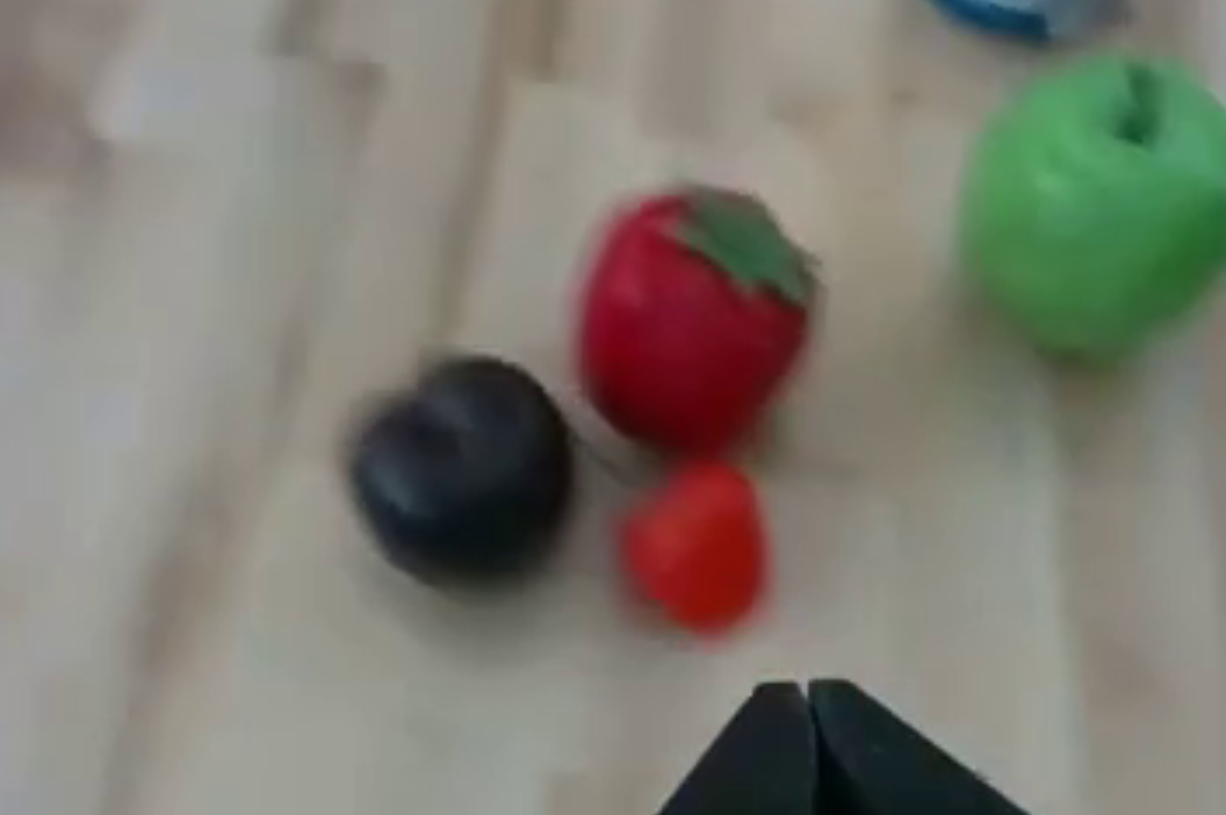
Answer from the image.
The real-world width of the big strawberry at <701, 294> is close to 6 centimeters.
The camera's distance to the big strawberry at <701, 294> comes out to 28 centimeters.
